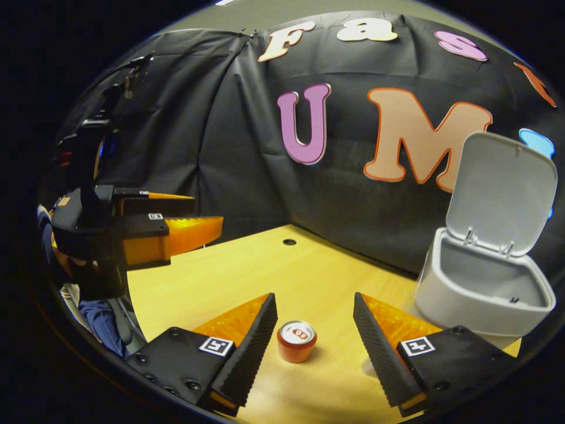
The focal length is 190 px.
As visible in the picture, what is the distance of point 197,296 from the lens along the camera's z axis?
0.403m

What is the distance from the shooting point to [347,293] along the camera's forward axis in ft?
1.407

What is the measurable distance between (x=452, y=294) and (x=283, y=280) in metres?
0.444

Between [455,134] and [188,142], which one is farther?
[188,142]

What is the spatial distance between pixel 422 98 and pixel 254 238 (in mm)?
771

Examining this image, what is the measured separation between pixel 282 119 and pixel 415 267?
2.327ft

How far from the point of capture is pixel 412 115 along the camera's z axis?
324 millimetres

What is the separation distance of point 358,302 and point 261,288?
383 millimetres

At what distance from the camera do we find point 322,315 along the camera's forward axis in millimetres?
360

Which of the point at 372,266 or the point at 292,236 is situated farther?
the point at 292,236

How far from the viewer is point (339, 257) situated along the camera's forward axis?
599mm

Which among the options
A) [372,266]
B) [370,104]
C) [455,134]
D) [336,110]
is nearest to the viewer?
[455,134]

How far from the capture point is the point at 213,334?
79mm

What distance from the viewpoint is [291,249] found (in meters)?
0.650

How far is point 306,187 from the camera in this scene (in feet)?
2.095

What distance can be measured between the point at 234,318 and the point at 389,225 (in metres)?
0.517

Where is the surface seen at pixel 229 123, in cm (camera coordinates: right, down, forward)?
(-22.3, -38.4, 63.8)

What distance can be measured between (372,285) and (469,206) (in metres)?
0.374

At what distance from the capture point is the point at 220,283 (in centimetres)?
46.3

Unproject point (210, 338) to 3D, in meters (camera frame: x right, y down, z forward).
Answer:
(-0.041, 0.069, 0.068)

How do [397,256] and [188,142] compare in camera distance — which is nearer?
[397,256]

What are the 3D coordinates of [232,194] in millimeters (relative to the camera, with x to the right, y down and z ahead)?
(-214, -86, 784)

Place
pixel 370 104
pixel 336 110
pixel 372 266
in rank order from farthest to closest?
1. pixel 372 266
2. pixel 336 110
3. pixel 370 104
